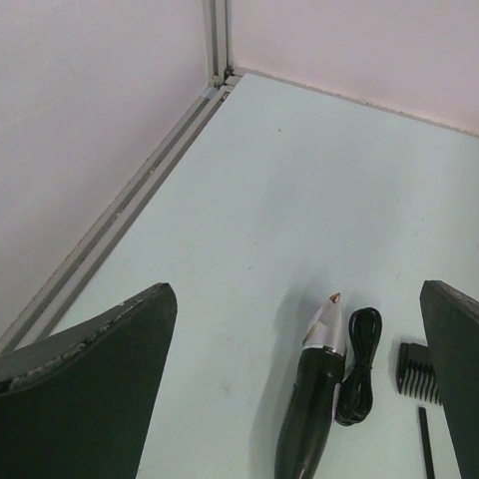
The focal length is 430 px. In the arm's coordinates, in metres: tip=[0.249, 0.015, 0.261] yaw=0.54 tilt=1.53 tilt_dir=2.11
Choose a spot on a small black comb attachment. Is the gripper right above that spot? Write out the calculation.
Small black comb attachment: at (417, 384)
Where the gripper would land: (271, 455)
Error right in the image ≈ 0.132 m
Error up in the image ≈ 0.061 m
Image right, in the arm's axes = (cos(yaw), sin(yaw)) = (cos(0.54), sin(0.54)) = (0.858, 0.514)
Image up, in the arm's axes = (-sin(yaw), cos(yaw)) = (-0.514, 0.858)
Move = error right × image right + error up × image up = 0.132 × (0.858, 0.514) + 0.061 × (-0.514, 0.858) = (0.082, 0.120) m
New position = tip + move = (0.249, 0.015) + (0.082, 0.120) = (0.331, 0.135) m
Length of the move = √(0.082² + 0.120²) = 0.145 m
Lined up (within 0.02 m)? 0.145 ≥ 0.02, so no
